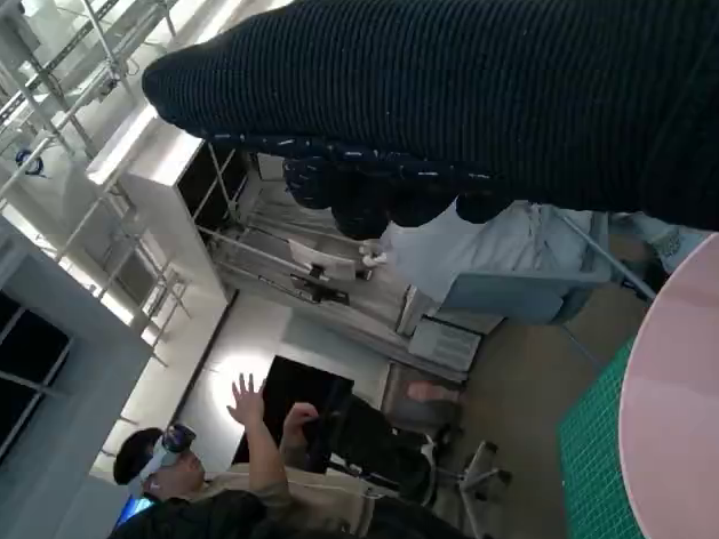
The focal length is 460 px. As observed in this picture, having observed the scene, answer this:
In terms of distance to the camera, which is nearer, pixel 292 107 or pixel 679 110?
pixel 679 110

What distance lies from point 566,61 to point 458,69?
0.59 inches

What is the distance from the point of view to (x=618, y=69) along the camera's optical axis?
6.0 centimetres

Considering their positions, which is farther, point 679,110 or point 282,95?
point 282,95

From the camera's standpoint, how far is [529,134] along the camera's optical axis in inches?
2.68

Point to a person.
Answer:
[198, 489]

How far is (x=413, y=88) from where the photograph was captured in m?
0.07

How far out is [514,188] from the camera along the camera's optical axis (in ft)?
0.24

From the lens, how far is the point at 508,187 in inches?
2.95

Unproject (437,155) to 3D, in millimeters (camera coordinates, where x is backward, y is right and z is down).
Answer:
(-75, 13, -19)

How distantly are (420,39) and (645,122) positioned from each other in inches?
1.36

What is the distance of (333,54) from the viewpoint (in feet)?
0.25

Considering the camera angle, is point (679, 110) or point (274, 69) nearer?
point (679, 110)

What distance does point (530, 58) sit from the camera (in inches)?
2.56

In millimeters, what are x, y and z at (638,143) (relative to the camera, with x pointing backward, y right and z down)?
(-62, 38, -17)

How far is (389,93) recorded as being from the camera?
0.07 metres

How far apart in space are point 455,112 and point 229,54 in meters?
0.04
